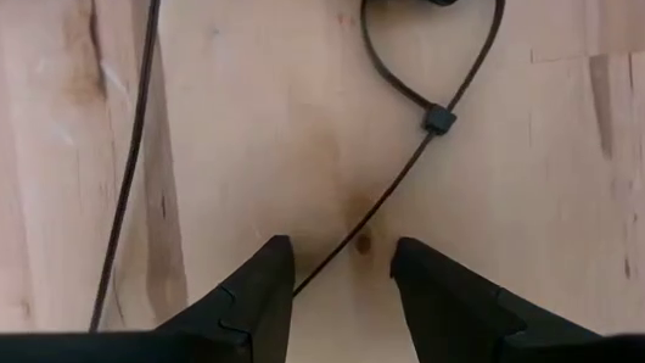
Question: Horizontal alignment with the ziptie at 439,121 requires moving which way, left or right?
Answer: Right.

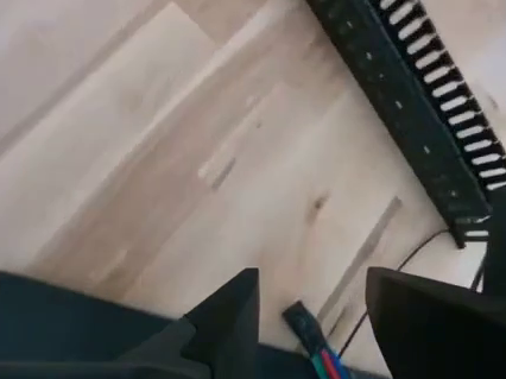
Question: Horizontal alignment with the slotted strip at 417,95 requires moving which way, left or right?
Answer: Right.

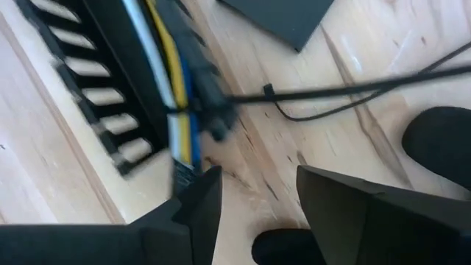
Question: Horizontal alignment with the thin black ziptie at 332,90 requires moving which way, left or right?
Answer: Right.

